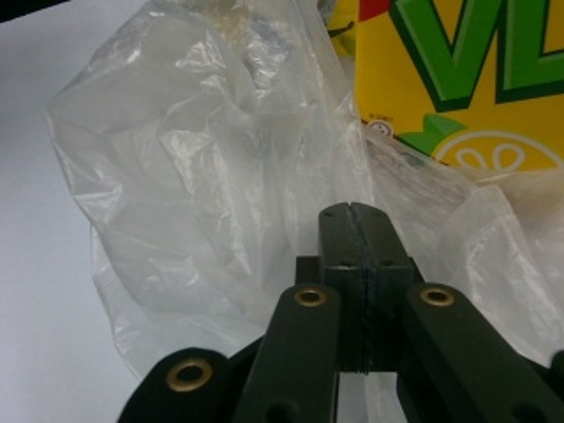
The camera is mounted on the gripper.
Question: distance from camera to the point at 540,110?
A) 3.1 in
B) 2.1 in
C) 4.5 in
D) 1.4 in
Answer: A

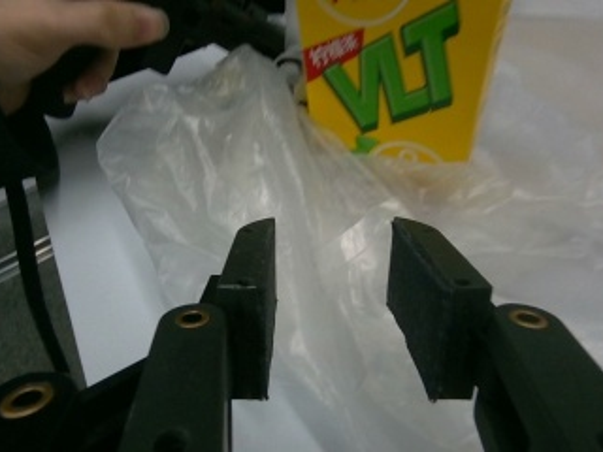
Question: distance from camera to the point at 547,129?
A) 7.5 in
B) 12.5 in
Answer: A

